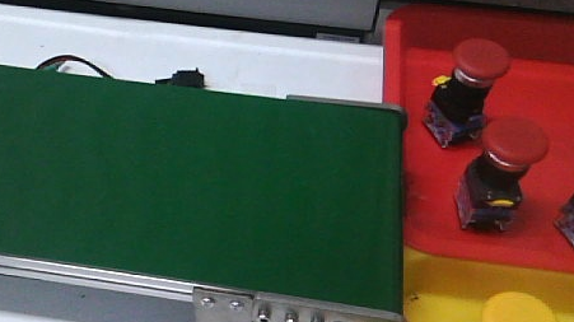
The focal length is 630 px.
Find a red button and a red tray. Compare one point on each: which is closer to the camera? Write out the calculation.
Red button: pixel (481, 57), depth ≈ 42.0 cm
Red tray: pixel (564, 83), depth ≈ 51.8 cm
Comparison: 42.0 < 51.8
Closer to the camera: red button
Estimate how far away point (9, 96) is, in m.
0.417
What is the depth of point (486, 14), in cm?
51.2
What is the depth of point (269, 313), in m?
0.332
